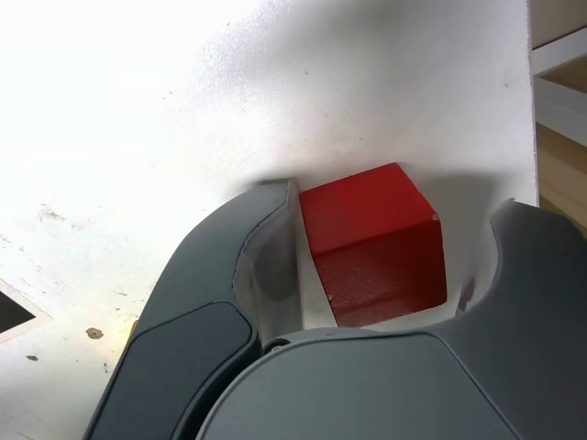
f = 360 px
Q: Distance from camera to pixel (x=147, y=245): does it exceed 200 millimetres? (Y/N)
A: N.
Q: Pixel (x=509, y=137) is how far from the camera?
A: Roughly 137 millimetres.
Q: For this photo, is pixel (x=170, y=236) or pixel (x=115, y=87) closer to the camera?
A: It's pixel (x=115, y=87).
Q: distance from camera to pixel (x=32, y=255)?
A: Pixel (x=32, y=255) sits about 148 millimetres away.
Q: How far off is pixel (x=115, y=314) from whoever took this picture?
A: Maybe 171 millimetres.
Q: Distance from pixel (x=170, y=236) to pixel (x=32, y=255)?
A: Around 58 millimetres.
